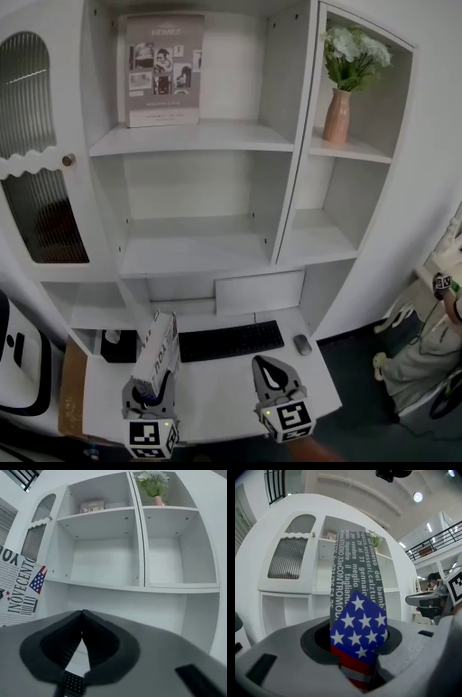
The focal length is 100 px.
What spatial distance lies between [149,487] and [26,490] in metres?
2.38

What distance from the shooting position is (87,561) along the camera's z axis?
59.0cm

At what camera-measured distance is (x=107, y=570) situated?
0.57 metres

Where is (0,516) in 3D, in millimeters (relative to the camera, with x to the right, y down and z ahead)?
(-2354, -1373, 871)

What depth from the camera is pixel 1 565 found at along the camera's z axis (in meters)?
0.11

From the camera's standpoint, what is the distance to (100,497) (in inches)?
21.27

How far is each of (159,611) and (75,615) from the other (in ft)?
1.74

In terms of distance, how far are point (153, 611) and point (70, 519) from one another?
632 millimetres

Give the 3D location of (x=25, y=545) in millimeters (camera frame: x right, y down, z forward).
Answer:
(-490, -204, 383)

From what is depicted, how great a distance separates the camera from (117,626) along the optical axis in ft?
0.28

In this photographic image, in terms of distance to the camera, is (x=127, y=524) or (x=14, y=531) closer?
(x=127, y=524)

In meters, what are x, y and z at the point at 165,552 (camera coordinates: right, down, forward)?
(0.309, -0.162, 0.560)

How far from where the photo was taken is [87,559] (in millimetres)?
592

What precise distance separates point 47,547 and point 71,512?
1.118 ft

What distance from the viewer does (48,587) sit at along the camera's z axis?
393 millimetres

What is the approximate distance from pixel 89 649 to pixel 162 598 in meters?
0.52

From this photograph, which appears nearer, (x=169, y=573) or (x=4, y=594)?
(x=4, y=594)

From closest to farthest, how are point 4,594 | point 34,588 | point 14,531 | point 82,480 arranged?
point 4,594
point 34,588
point 82,480
point 14,531

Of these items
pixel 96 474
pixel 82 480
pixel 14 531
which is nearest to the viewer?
pixel 82 480

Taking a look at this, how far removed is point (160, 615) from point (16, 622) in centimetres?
59.7

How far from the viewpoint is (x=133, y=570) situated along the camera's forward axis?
485 millimetres

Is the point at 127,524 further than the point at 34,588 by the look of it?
Yes

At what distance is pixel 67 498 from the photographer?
41.7cm
